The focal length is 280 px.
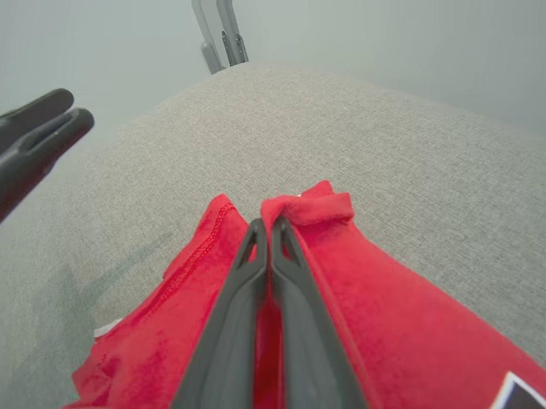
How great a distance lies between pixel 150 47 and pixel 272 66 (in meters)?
0.634

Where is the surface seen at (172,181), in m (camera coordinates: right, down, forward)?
(-0.103, -0.024, 0.282)

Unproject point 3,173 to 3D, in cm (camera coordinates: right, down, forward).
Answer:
(-10.6, -1.2, 10.2)

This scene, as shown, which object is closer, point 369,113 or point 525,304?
point 525,304

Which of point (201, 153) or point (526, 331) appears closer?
point (526, 331)

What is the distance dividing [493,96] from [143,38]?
0.906 m

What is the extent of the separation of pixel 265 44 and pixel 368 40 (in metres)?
0.385

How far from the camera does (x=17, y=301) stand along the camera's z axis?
244 mm

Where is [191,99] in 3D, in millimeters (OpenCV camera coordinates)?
(-124, -160, 419)

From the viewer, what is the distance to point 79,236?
26.8 cm

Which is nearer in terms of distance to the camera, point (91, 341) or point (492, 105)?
point (91, 341)

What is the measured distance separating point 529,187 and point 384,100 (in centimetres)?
15.7

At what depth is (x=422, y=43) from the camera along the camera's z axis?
0.539 metres

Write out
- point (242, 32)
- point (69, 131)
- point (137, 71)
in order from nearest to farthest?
point (69, 131), point (137, 71), point (242, 32)

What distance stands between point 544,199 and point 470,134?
0.082m

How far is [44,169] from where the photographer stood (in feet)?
0.371

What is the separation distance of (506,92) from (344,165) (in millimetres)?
441

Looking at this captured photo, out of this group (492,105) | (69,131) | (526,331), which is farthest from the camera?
(492,105)

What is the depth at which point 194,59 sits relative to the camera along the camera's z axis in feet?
3.188

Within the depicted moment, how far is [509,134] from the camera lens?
24.6cm

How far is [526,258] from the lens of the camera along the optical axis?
16.8 centimetres

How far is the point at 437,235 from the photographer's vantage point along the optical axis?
0.613 feet

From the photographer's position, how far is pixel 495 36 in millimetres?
445
